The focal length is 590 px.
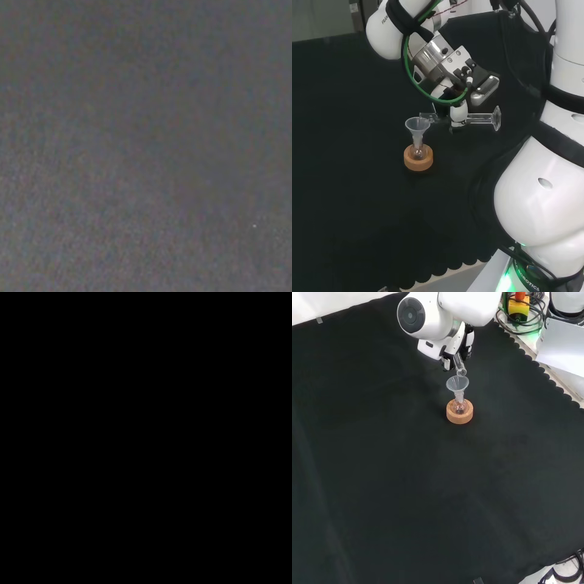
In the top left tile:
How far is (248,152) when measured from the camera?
0.265 meters

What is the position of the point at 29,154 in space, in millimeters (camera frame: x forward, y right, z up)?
(258, -50, -3)

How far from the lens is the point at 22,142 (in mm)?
258

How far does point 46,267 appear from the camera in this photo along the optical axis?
26.2cm

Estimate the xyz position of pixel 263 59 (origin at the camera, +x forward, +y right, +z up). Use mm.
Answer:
(262, 52, 39)

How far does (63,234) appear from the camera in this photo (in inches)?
10.31

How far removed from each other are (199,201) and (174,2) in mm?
88

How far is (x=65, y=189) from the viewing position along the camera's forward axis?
0.855 ft

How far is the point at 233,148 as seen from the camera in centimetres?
26.4

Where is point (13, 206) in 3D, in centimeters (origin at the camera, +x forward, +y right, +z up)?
(26.0, -5.6, -2.6)

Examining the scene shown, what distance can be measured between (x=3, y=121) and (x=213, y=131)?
0.297 feet

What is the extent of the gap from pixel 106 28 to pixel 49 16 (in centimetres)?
2.4

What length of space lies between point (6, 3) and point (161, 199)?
10.7 centimetres

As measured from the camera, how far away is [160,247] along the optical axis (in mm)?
265

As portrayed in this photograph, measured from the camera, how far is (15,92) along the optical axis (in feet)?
0.840

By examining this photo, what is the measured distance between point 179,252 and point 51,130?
0.257 ft

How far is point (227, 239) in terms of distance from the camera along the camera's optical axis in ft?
0.877
